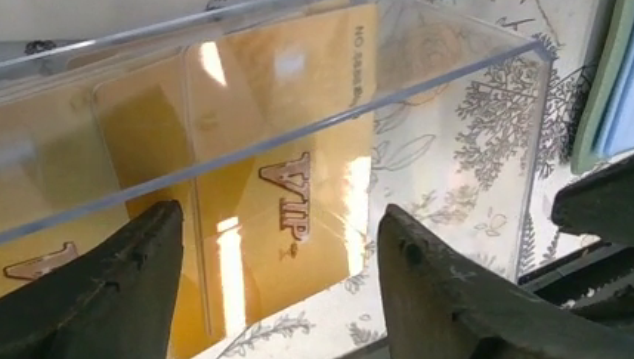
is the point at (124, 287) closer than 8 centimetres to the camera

no

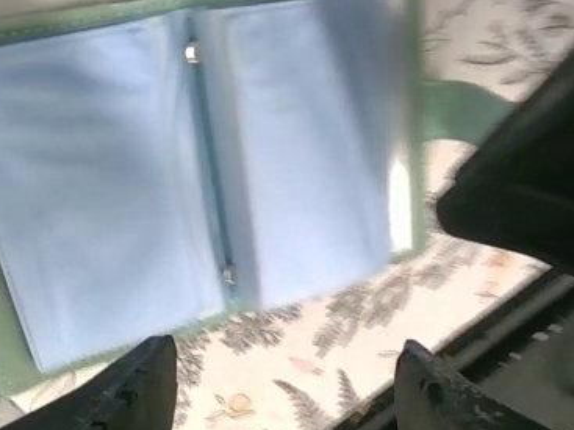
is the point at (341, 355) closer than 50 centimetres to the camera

yes

